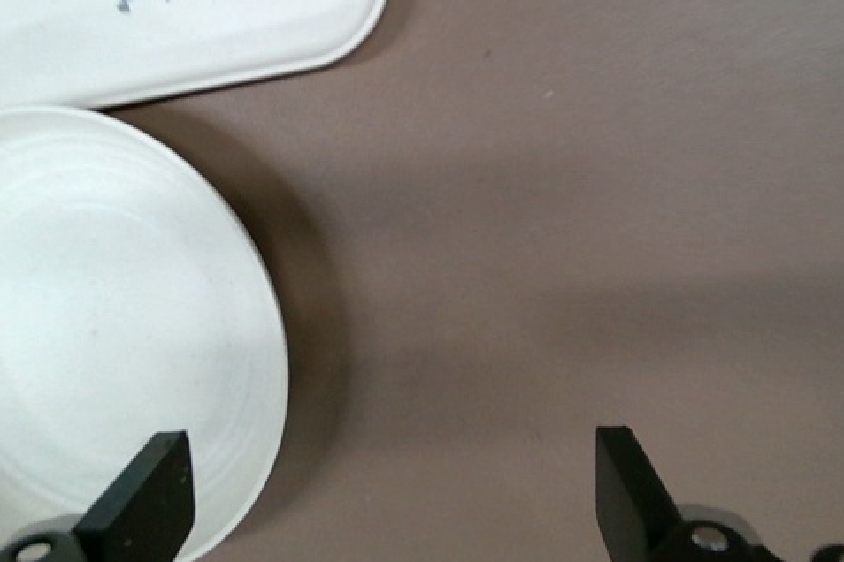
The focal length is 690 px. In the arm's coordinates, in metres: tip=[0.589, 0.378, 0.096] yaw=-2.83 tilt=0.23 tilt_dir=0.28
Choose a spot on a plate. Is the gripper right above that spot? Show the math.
Plate: pixel (75, 304)
Going straight down, the gripper lands at: (467, 320)
Gap right in the image ≈ -0.171 m
Gap up in the image ≈ -0.002 m
Image right, in the arm's axes = (cos(yaw), sin(yaw)) = (cos(-2.83), sin(-2.83)) = (-0.952, -0.307)
Image up, in the arm's axes = (-sin(yaw), cos(yaw)) = (0.307, -0.952)
Move = gap right · image right + gap up · image up = -0.171 · (-0.952, -0.307) + (-0.002) · (0.307, -0.952) = (0.162, 0.054) m
Target = tip + move = (0.589, 0.378) + (0.162, 0.054) = (0.751, 0.432) m
Distance to move = √(0.162² + 0.054²) = 0.171 m
Lined up (within 0.02 m)? 0.171 ≥ 0.02, so no
